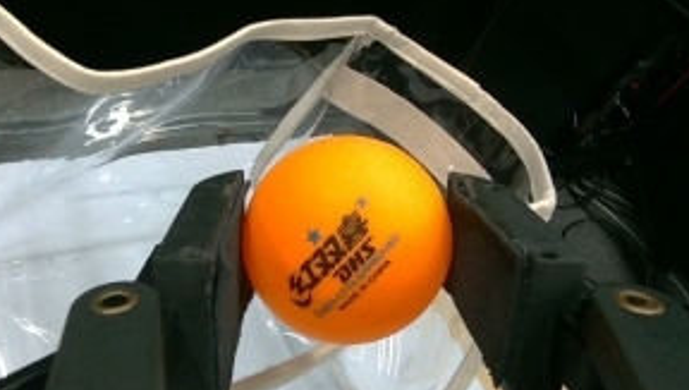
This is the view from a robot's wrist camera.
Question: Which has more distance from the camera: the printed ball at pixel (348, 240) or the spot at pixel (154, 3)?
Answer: spot at pixel (154, 3)

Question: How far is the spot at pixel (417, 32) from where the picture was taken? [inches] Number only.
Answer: 54.1

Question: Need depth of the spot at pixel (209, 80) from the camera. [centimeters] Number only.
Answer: 25.5

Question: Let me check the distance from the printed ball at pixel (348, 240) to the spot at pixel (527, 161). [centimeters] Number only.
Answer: 21.2

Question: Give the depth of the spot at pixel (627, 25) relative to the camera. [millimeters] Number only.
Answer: 1352

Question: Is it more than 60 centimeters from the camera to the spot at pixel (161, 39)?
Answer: Yes

